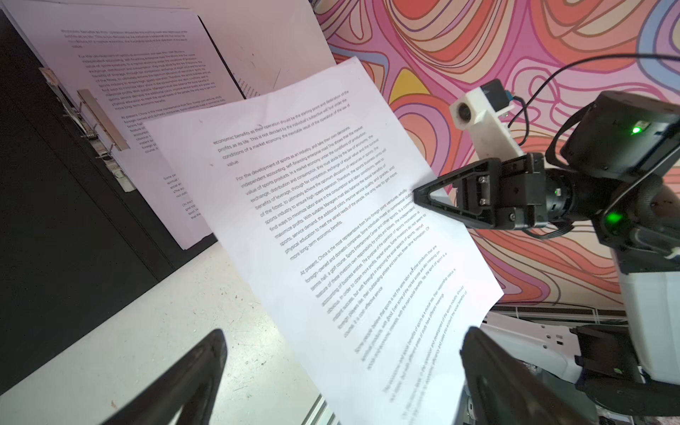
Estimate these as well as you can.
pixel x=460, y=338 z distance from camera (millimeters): 231
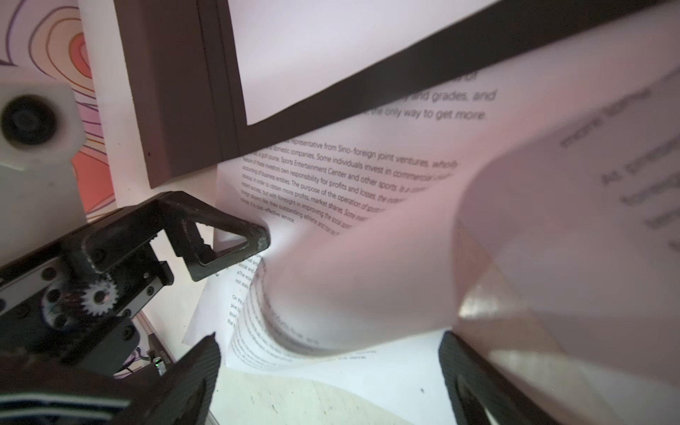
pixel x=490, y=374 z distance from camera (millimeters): 70
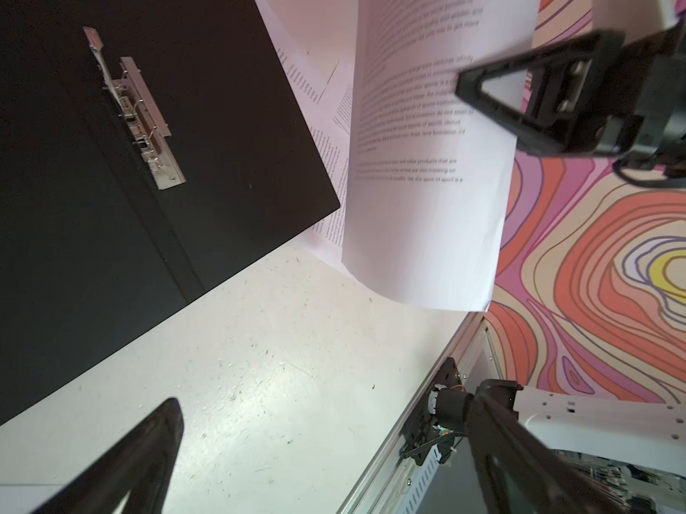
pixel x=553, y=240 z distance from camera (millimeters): 619
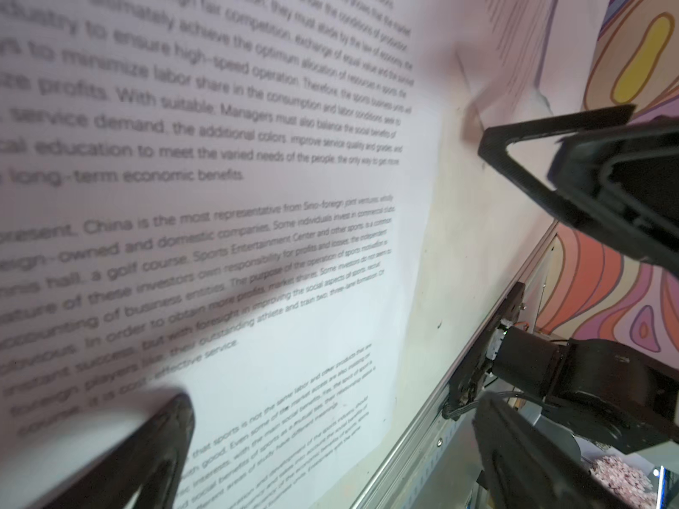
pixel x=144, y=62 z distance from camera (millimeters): 64
